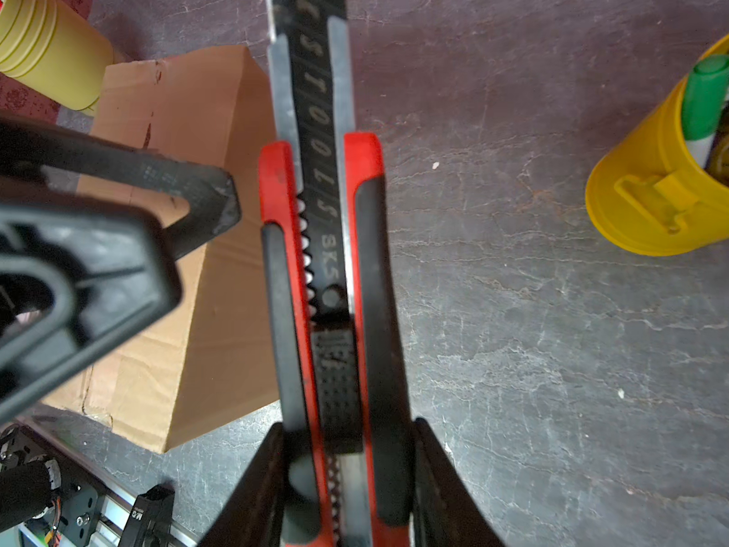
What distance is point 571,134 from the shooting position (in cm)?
28.3

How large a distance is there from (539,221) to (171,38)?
0.557 m

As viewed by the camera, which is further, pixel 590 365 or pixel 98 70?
pixel 98 70

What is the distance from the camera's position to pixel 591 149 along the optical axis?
10.95 inches

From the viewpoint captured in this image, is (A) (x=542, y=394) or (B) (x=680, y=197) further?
(A) (x=542, y=394)

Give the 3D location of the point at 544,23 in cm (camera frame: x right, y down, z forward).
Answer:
(17.0, -22.2, 30.0)

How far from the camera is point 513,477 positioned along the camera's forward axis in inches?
10.47

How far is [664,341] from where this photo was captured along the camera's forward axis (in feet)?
0.824

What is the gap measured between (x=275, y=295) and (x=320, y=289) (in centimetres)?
1.1

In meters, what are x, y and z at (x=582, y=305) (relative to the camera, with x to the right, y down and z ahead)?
(0.177, 0.024, 0.267)

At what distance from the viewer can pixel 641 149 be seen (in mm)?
195

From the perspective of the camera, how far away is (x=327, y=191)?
0.235ft

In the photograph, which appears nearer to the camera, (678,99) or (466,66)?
(678,99)

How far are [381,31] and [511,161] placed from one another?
0.668 ft

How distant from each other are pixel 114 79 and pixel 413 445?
296 mm

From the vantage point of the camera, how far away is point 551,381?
0.874 ft

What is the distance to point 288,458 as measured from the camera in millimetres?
78

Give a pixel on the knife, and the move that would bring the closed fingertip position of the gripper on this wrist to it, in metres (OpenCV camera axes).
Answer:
[325,265], offset (-0.001, -0.050, -0.020)
